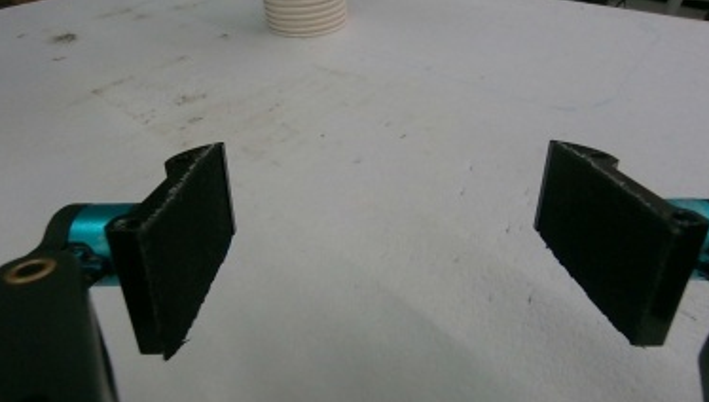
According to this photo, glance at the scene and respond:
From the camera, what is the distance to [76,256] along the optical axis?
68 mm

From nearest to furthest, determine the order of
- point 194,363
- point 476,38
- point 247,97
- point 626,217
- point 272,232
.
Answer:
point 626,217
point 194,363
point 272,232
point 247,97
point 476,38

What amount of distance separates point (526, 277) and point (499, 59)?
0.630 ft

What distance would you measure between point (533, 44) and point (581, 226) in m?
0.259

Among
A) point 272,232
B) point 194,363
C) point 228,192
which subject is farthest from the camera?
point 272,232

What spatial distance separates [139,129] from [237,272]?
139mm

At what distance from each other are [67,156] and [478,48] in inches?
11.06

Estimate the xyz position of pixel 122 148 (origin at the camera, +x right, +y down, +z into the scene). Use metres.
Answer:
(-0.132, -0.030, 0.231)

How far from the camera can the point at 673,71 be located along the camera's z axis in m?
0.258

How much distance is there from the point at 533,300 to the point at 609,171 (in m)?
0.071

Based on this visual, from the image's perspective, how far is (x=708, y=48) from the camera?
0.914 feet

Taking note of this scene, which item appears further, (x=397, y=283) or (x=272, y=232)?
(x=272, y=232)

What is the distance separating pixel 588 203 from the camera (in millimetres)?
90

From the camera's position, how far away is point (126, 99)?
10.88 inches

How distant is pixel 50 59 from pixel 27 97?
7.2 cm

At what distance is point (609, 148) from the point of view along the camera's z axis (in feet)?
0.671

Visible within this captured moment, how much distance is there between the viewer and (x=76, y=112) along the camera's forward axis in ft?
0.872

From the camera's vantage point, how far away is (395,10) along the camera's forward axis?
385 millimetres

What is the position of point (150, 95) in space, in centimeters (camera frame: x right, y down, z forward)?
(-14.0, -7.2, 27.8)

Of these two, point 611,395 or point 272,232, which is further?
point 272,232

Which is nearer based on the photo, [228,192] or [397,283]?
[228,192]

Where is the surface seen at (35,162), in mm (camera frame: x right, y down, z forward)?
(-178, -22, 225)

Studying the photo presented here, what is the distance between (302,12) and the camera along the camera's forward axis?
0.329m
